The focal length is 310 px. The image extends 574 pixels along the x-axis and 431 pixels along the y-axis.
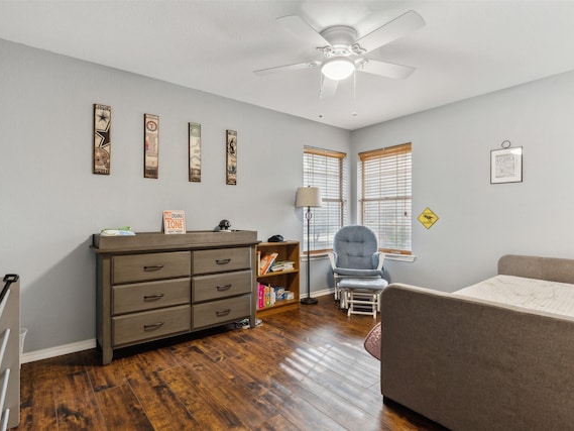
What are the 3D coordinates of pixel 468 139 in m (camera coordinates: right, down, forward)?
(2.15, -0.90, 3.69)

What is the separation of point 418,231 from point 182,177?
3.08 metres

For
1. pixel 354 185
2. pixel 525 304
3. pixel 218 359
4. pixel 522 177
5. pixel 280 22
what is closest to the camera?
pixel 280 22

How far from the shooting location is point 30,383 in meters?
2.21

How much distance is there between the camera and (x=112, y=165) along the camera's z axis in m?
2.90

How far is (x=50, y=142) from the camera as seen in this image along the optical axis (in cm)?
261

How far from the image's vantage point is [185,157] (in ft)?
11.0

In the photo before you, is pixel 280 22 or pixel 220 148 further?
pixel 220 148

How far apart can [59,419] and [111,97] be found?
2.57m

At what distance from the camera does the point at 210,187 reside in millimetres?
3536

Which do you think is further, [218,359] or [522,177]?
[522,177]

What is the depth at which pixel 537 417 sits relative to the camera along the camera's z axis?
1.35 meters

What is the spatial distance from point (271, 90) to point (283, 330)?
8.55 ft

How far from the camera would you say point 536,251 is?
125 inches

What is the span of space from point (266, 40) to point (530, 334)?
2.49 meters

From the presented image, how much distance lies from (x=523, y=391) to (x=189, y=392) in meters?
1.92

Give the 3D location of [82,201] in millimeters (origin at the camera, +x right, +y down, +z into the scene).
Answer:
(-1823, -126, 2741)

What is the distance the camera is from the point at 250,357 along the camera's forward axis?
8.64 ft

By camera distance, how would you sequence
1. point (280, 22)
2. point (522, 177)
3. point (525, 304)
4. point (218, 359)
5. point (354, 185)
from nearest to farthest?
point (280, 22)
point (525, 304)
point (218, 359)
point (522, 177)
point (354, 185)

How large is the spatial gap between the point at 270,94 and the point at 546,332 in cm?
318

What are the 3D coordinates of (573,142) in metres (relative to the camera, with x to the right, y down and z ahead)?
(2.71, -0.69, 2.96)

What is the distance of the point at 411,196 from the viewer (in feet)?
14.1

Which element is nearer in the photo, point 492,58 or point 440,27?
point 440,27
